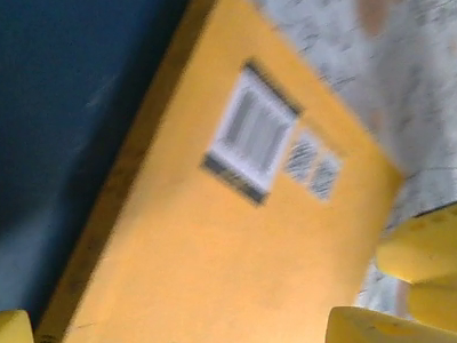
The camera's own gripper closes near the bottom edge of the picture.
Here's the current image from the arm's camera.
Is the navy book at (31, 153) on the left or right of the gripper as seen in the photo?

Looks like left.

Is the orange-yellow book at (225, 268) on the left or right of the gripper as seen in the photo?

Looks like right.

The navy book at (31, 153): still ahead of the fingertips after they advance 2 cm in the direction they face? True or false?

true

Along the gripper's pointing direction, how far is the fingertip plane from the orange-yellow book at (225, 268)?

1.8 in or so.

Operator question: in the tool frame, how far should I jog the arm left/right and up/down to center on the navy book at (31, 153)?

Move the gripper 1.5 in left and 1.0 in up.

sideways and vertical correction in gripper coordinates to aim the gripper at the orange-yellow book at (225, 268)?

Shift 0.6 in right and 0.9 in down.

